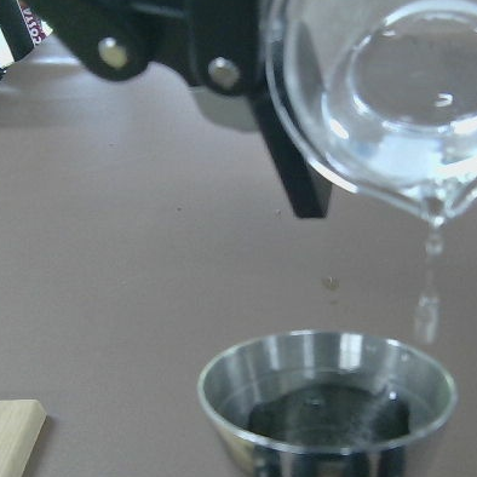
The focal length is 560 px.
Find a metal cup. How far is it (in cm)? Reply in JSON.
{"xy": [327, 420], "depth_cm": 12.1}
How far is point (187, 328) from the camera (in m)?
0.410
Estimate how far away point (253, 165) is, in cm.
57.5
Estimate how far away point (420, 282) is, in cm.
42.1
